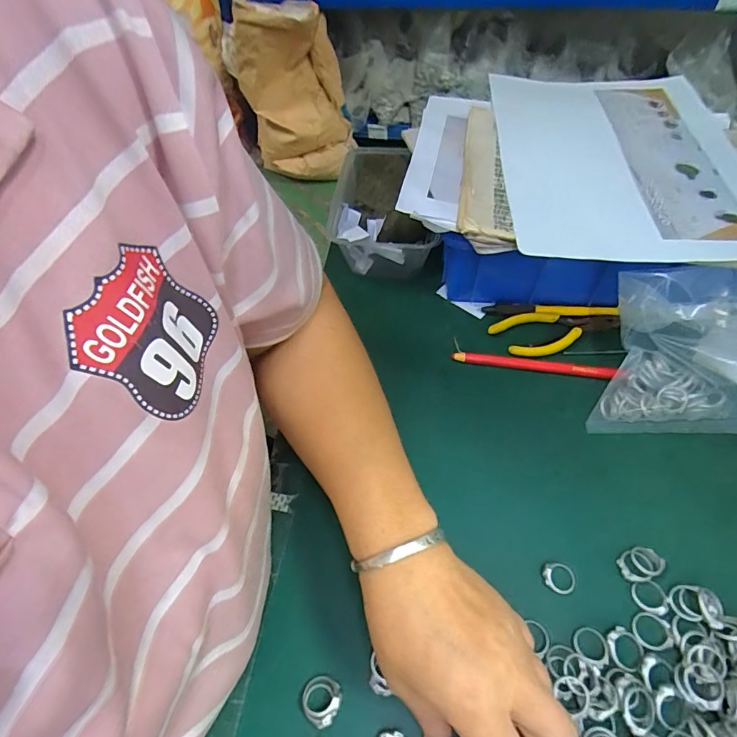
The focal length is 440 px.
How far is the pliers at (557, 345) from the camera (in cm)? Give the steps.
Opposite edges: (489, 326), (614, 326)
Physical span parallel to the image plane ≈ 11.6 cm
Span in pixels = 614 − 489 = 125 px
Distance = focal length × physical span ÷ span in pixels = 440 × 11.6 ÷ 125 = 40.8 cm
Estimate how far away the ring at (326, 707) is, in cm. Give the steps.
Opposite edges: (321, 674), (321, 730)
Physical span parallel to the image plane ≈ 3.3 cm
Span in pixels = 730 − 674 = 56 px
Distance = focal length × physical span ÷ span in pixels = 440 × 3.3 ÷ 56 = 25.9 cm
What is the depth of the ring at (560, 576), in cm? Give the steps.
Opposite edges: (542, 578), (575, 578)
Physical span parallel to the image plane ≈ 2.3 cm
Span in pixels = 575 − 542 = 33 px
Distance = focal length × physical span ÷ span in pixels = 440 × 2.3 ÷ 33 = 30.7 cm
